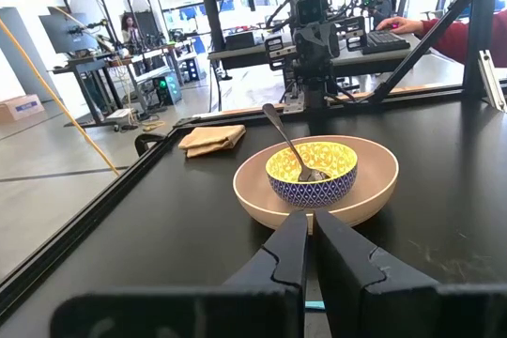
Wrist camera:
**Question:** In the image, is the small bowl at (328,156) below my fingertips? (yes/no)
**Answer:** No.

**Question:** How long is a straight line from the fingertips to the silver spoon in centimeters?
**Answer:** 31.5 cm.

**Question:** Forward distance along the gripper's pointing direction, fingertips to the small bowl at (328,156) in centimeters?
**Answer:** 32.7 cm.

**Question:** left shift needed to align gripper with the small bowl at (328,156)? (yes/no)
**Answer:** No.

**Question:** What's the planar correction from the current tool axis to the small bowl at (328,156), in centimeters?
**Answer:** Right by 5.4 cm and down by 7.4 cm.

